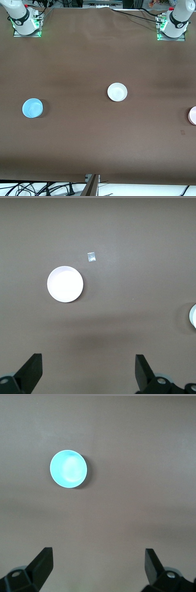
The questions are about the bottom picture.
In your own frame, how far and which ways do you need to move to touch the blue bowl @ column 69, row 468? Answer in a sentence.
Along the gripper's own axes, the blue bowl @ column 69, row 468 is offset from the fingertips by 12.7 cm left, 10.5 cm up and 38.9 cm forward.
